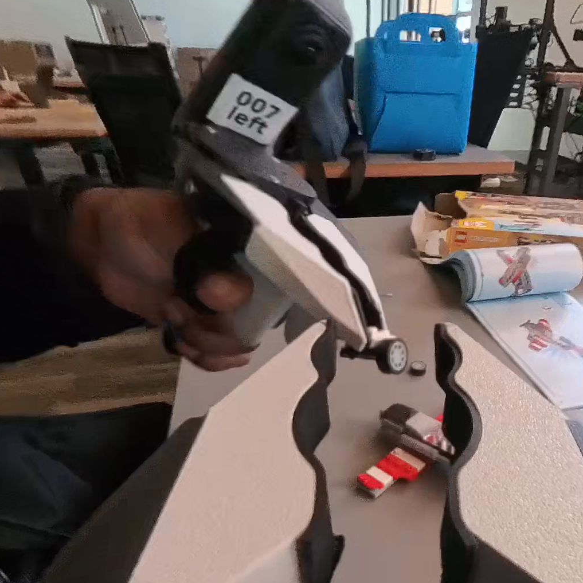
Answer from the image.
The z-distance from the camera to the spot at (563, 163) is 289.6 centimetres.
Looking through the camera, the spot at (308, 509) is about 7.1 centimetres away.
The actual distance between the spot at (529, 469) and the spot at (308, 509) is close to 4.0 centimetres.
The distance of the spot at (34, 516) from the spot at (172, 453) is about 27.8 centimetres.
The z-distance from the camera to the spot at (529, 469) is 7.2 centimetres.
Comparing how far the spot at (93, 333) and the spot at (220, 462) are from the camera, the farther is the spot at (93, 333).
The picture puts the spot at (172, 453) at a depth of 8.7 centimetres.
